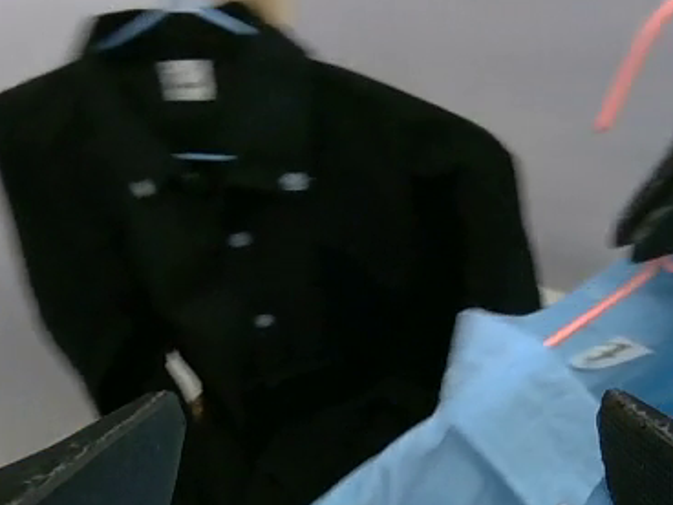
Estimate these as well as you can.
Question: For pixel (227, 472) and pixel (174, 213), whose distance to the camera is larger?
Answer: Pixel (227, 472), it's more distant.

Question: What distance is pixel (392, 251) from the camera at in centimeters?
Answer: Close to 54.0 cm.

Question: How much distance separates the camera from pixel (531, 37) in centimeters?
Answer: Pixel (531, 37) sits about 75.8 cm away.

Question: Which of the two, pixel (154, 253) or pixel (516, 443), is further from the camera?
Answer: Pixel (154, 253) sits farther back.

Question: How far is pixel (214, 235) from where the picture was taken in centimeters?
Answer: 55.4 cm or so.

